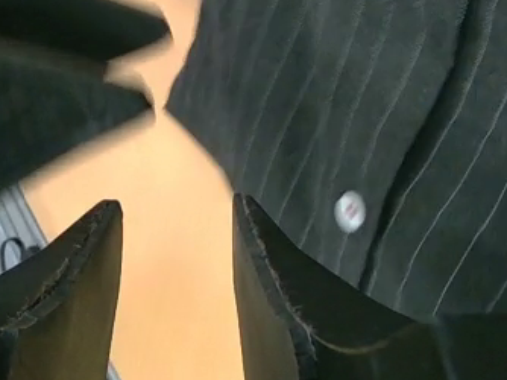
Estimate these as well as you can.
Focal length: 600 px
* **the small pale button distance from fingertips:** 4.4 in.
